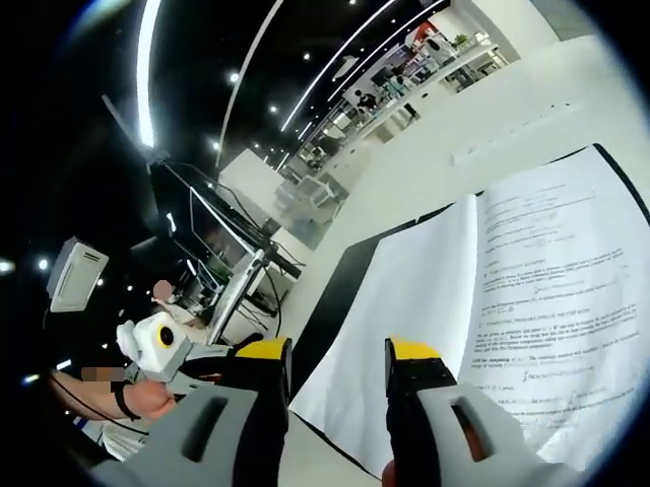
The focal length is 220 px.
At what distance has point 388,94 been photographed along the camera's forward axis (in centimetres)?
410.2

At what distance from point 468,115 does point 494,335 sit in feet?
1.762

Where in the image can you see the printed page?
[553,284]

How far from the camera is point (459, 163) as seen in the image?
0.988 ft

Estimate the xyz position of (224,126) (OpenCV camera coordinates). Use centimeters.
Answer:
(-190.3, -215.0, 298.9)

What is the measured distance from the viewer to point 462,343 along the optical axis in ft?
0.415

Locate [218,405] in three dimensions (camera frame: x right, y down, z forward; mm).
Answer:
(-37, 51, 48)

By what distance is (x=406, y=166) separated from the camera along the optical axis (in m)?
0.496

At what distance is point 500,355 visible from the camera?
94 mm

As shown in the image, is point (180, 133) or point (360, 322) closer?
point (360, 322)

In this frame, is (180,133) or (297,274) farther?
(180,133)

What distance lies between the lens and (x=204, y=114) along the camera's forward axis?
2.465 meters

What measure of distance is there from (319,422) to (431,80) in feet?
8.664

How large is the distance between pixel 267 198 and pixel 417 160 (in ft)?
13.588

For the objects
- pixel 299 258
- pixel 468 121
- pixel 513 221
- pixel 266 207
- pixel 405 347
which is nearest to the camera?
pixel 405 347

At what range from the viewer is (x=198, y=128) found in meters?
2.620

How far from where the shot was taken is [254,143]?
176.33 inches

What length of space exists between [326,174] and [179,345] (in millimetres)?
3095
